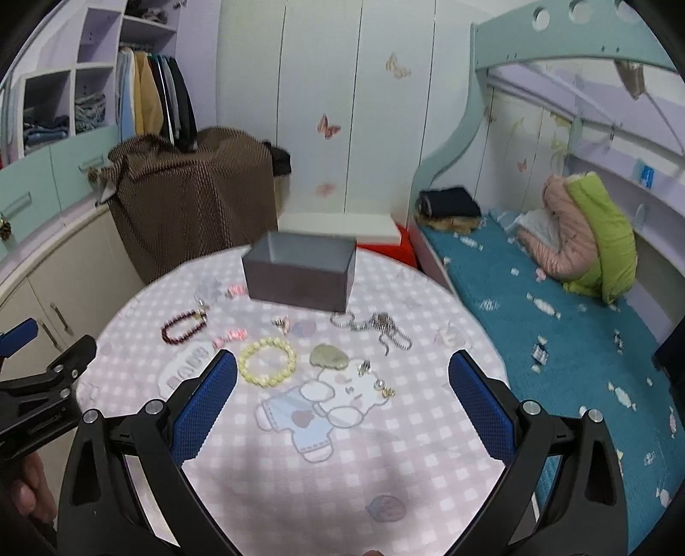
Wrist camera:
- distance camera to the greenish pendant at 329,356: 0.286 metres.
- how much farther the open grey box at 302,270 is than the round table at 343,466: 0.135 metres.
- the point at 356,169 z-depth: 1.371 metres.
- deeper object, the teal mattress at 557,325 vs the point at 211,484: The teal mattress at 557,325.
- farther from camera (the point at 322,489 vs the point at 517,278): The point at 517,278.
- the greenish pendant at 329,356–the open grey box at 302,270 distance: 0.109 metres.
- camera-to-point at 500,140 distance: 1.213 metres.
